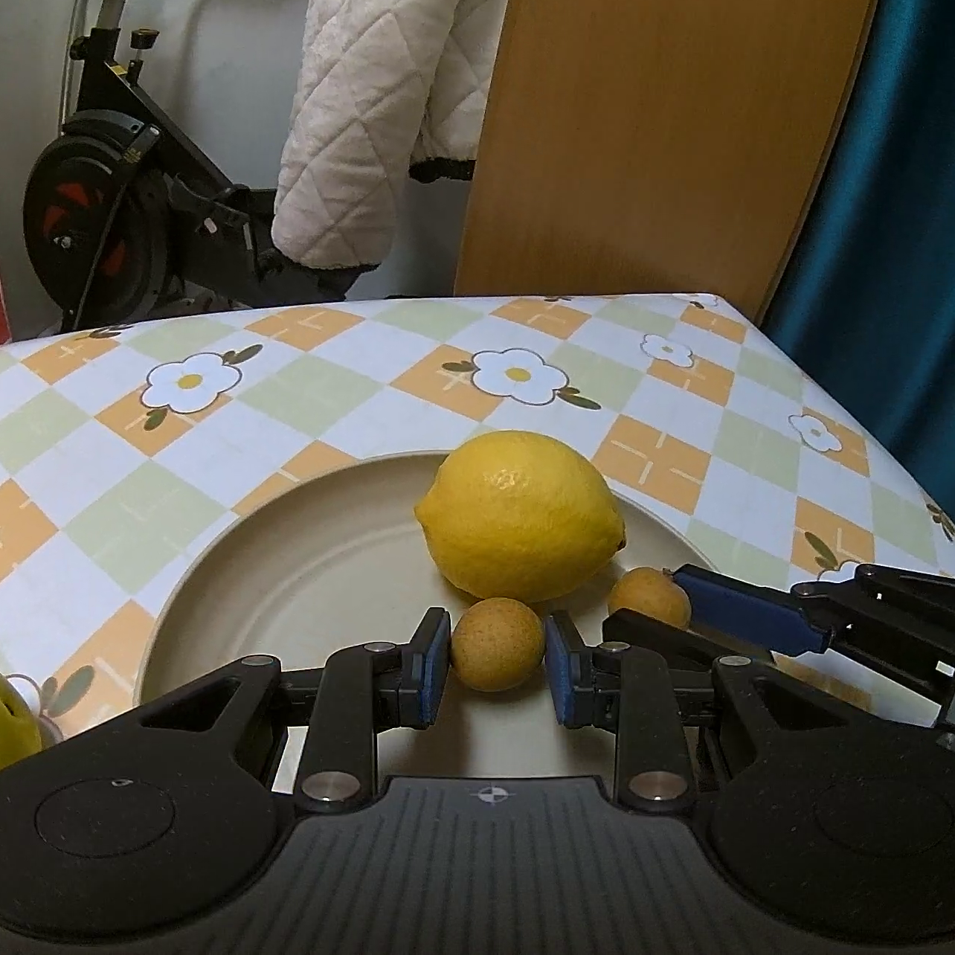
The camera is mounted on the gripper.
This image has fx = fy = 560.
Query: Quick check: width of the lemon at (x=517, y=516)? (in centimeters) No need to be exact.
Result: 6 centimeters
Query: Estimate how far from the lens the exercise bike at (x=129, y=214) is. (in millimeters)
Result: 781 millimeters
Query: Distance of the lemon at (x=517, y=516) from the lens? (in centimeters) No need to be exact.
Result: 16 centimeters
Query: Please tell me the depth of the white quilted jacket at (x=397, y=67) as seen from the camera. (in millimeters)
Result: 468 millimeters
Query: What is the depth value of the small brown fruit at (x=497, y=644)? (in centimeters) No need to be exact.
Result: 14 centimeters
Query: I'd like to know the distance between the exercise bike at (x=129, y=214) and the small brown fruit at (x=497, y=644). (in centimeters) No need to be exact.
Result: 109 centimeters
